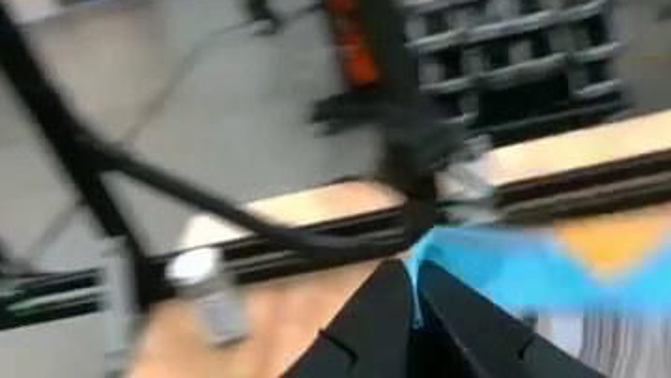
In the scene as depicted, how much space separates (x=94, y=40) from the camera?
5293 mm

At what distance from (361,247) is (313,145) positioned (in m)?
2.192

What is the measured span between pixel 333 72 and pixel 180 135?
1.045 meters

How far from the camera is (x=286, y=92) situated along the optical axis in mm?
3512

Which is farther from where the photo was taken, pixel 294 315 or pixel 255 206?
pixel 255 206

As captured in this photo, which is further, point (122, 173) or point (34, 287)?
point (34, 287)

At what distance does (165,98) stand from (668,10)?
305.9cm

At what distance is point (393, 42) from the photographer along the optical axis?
58.3cm

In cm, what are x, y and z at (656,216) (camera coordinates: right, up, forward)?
(34.2, -2.9, 63.2)

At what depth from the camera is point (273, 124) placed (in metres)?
3.190

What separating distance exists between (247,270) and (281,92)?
2875mm

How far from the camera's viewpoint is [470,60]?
225.4cm

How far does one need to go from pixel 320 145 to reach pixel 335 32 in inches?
20.60

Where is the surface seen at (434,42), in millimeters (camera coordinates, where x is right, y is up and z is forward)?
(365, 541, 2204)

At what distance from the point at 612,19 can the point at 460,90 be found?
595 mm

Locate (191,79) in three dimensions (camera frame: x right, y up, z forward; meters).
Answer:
(-1.010, 0.769, 4.234)

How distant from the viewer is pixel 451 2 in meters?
2.140

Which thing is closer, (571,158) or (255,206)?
(571,158)

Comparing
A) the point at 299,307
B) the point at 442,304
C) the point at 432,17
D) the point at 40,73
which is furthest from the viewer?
the point at 432,17

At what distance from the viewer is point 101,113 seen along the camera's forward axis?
4.158 m

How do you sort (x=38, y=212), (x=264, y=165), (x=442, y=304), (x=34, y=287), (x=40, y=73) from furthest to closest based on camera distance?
(x=38, y=212) → (x=264, y=165) → (x=34, y=287) → (x=40, y=73) → (x=442, y=304)

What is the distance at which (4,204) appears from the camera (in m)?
3.374

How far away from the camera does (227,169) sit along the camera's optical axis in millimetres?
2918
